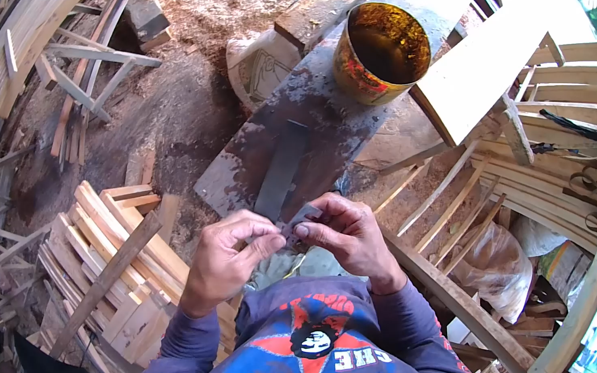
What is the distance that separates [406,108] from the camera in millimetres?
1354

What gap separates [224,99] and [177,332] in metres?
1.226

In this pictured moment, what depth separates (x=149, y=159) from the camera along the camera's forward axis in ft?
4.122

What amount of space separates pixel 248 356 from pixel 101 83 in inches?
73.09

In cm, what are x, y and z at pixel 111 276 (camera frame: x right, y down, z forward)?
(-72.6, 35.8, 72.4)

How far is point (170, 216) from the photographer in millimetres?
1291

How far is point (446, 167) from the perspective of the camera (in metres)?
1.411

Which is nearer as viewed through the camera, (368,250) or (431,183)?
(368,250)

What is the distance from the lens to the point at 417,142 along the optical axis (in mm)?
1407

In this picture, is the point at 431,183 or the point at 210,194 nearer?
the point at 210,194

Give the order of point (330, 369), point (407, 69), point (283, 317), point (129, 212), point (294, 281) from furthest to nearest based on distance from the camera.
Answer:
point (129, 212) → point (294, 281) → point (407, 69) → point (283, 317) → point (330, 369)

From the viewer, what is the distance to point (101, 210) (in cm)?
79.8

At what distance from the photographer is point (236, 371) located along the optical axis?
0.782 feet

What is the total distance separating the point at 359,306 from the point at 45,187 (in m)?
2.176

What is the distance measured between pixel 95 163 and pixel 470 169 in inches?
101.16

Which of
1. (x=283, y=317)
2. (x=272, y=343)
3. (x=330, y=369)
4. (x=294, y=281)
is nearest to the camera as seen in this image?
(x=330, y=369)

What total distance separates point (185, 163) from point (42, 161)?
4.452 ft

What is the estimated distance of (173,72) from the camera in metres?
1.258

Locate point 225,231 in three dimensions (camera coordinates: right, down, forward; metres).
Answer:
(-0.077, 0.049, 0.253)

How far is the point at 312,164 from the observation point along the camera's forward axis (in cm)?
50.0

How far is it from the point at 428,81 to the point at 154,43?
4.789ft

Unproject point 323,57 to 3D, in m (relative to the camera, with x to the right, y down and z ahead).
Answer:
(0.061, -0.284, 0.492)

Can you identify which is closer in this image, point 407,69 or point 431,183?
point 407,69
